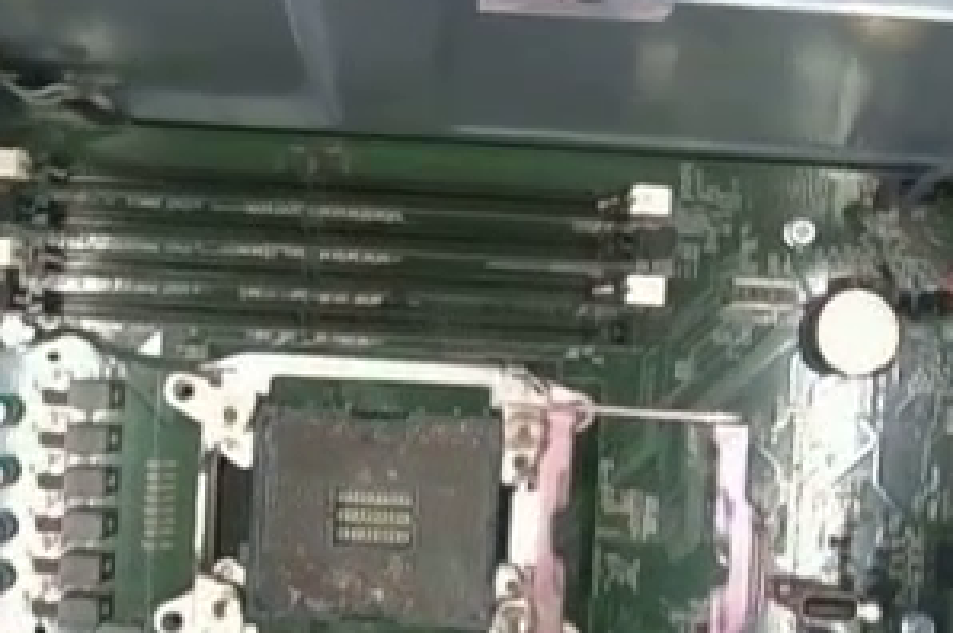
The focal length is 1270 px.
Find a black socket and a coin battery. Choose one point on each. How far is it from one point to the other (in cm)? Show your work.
Black socket: pixel (378, 516), depth: about 30.5 cm
Coin battery: pixel (855, 324), depth: about 30.5 cm
Difference across the image: about 12.4 cm
Depth difference = 30.5 - 30.5 = 0.0 cm
Straight-line distance = sqrt(difference across the image^2 + depth difference^2) = sqrt(12.4^2 + 0.0^2) = 12.4 cm
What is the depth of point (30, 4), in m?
0.226
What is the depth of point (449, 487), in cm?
30.4
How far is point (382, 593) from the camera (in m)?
0.305
